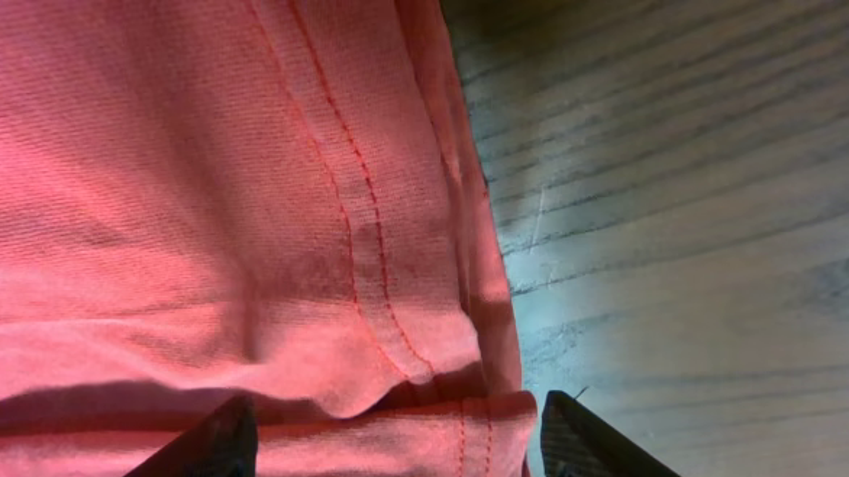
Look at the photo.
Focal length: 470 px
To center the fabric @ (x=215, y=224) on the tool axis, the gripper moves 3.4 cm left and 4.0 cm up.
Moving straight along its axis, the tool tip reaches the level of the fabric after 1.1 cm.
